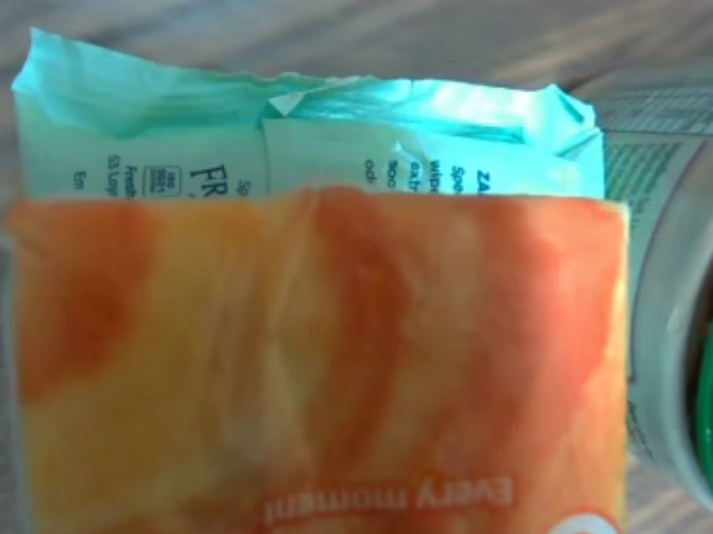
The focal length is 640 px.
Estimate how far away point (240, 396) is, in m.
0.054
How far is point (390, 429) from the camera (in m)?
0.055
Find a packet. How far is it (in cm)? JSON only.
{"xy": [316, 367], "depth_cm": 5.4}
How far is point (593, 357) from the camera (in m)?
0.056
